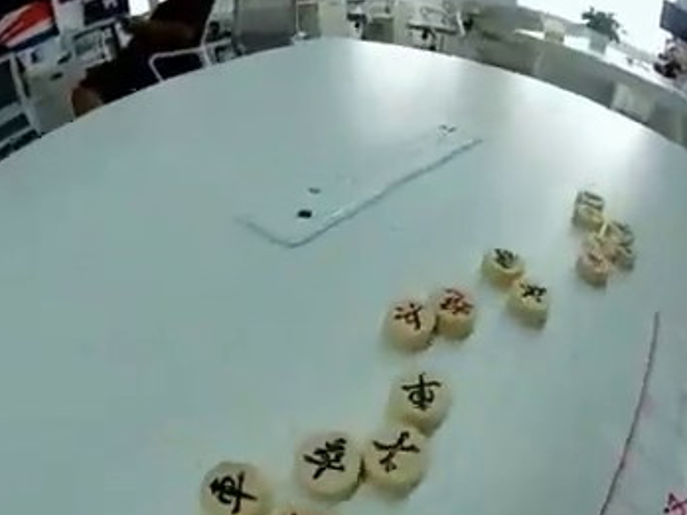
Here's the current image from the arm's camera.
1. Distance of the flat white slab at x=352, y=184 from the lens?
33.3 cm from the camera.
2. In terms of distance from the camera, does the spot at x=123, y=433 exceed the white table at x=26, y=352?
nope
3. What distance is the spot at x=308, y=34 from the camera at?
The depth is 332.5 cm.
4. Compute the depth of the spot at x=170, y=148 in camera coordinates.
Depth: 41.8 cm.
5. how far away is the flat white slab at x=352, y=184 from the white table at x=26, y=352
Best guess: 26.7 cm.
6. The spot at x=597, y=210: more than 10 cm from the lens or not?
yep
